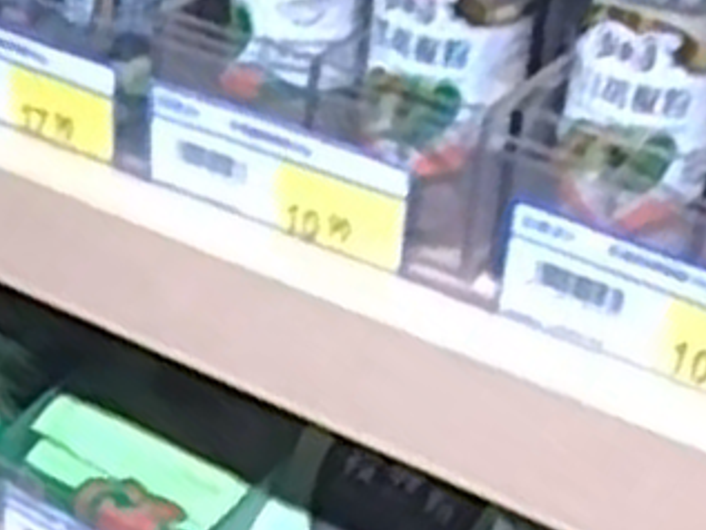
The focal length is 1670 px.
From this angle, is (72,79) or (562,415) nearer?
(562,415)

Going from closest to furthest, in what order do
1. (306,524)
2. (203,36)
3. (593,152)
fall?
1. (593,152)
2. (203,36)
3. (306,524)

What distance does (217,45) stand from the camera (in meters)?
0.442

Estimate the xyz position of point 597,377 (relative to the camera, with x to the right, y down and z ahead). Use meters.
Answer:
(0.057, 0.026, 0.399)

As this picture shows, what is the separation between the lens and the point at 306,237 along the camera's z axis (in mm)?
433

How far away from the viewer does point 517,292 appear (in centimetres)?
40.5

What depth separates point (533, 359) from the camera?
40.4cm

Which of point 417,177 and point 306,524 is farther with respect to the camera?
point 306,524

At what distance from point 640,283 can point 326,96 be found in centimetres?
9.5

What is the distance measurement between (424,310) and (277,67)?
74 millimetres

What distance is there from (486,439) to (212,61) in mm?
124

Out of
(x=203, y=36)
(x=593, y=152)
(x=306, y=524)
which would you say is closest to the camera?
(x=593, y=152)

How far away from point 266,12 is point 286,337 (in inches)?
3.34

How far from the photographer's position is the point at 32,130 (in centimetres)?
46.9

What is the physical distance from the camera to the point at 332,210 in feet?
1.398

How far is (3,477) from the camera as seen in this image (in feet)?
1.845

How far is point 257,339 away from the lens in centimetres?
44.7

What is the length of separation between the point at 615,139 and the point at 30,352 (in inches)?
9.84

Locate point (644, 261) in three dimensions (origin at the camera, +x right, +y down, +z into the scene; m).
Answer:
(0.065, -0.001, 0.385)

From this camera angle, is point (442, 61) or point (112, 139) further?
point (112, 139)

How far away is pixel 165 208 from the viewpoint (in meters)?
0.453

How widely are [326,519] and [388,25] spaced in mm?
193

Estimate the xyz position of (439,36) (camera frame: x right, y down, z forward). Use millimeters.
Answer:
(20, -54, 398)
